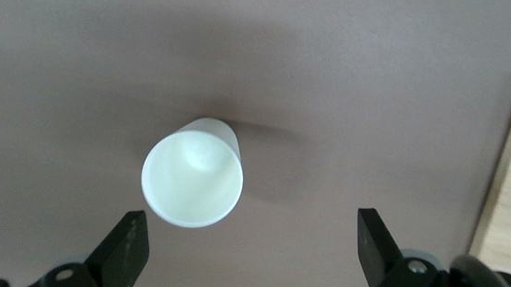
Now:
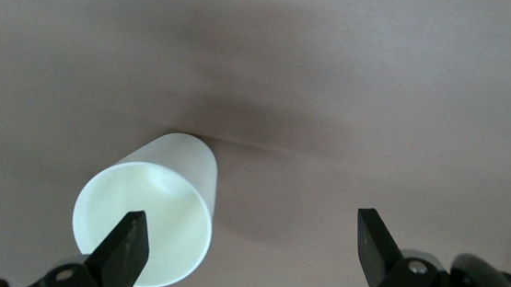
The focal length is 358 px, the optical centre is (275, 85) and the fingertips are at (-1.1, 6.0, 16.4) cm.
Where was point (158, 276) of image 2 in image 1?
[199, 219]
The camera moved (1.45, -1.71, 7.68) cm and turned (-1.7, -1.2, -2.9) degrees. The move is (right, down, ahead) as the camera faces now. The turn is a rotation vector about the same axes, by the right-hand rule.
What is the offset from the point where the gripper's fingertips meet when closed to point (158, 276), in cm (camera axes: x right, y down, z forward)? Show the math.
Same point in image 1: (199, 219)
Lens distortion: small
With the camera's turn undone = (199, 219) rotated by (1.7, 1.2, 2.9) degrees = (201, 203)
Parallax in y = 203 - 276 = -73 px
Pixels from centre = 203 - 85 = 118 px
Depth = (focal length * move down - pixels from centre * move ahead) / parallax = (358 * (-1.71) - 118 * 7.68) / (-73) = (-612.18 - 906.24) / (-73) = -1518.42 / (-73) = 20.8 cm
Right of the camera: about -6.9 cm
Down from the camera: about 11.3 cm
From the fingertips = (right, down, depth) - fingertips = (-6.9, 11.3, 20.8) - (-1.1, 6.0, 16.4) = (-5.8, 5.3, 4.4) cm
Would the fingertips close on that exact spot? no
